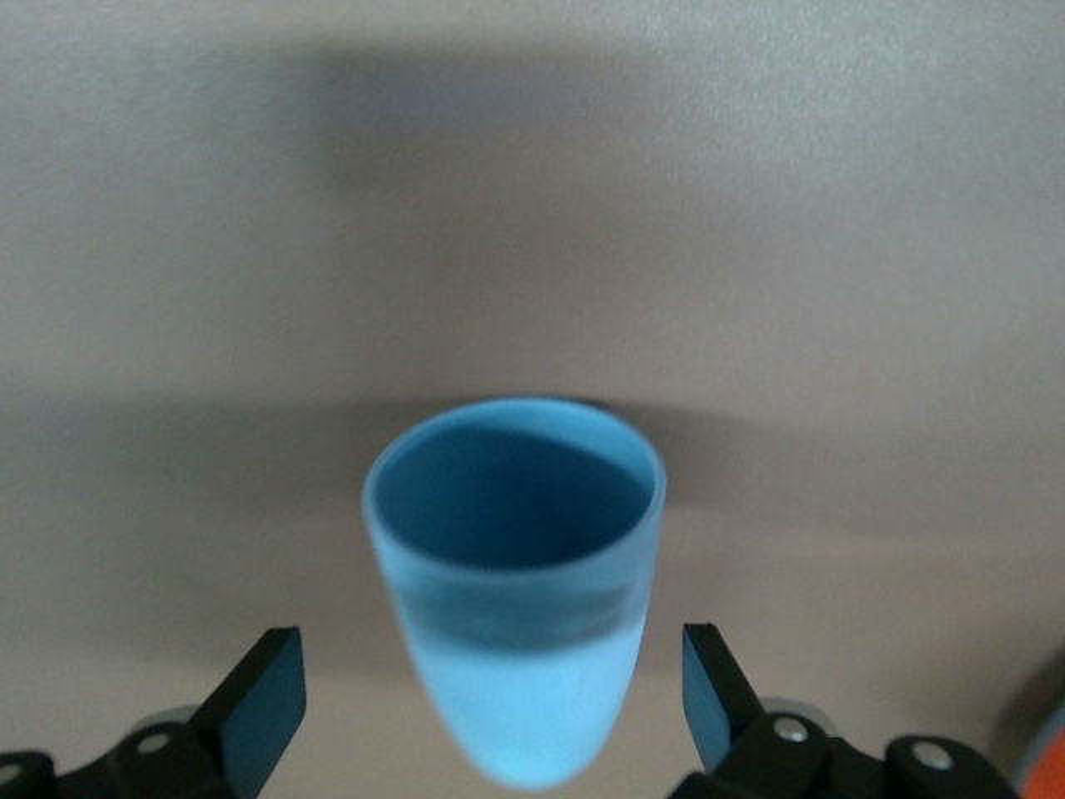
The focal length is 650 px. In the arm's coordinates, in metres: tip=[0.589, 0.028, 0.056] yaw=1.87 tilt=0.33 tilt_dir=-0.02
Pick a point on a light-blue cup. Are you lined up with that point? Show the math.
Light-blue cup: at (511, 511)
Where the gripper would land: (494, 636)
Error right in the image: about -0.003 m
Error up in the image: about 0.001 m
Image right, in the arm's axes = (cos(yaw), sin(yaw)) = (cos(1.87), sin(1.87)) = (-0.295, 0.956)
Image up, in the arm's axes = (-sin(yaw), cos(yaw)) = (-0.956, -0.295)
Move = error right * image right + error up * image up = -0.003 * (-0.295, 0.956) + 0.001 * (-0.956, -0.295) = (0.000, -0.003) m
New position = tip + move = (0.589, 0.028) + (0.000, -0.003) = (0.589, 0.025) m
Length of the move = sqrt(0.000^2 + (-0.003)^2) = 0.003 m
Lined up (within 0.02 m)? 0.003 < 0.02, so yes
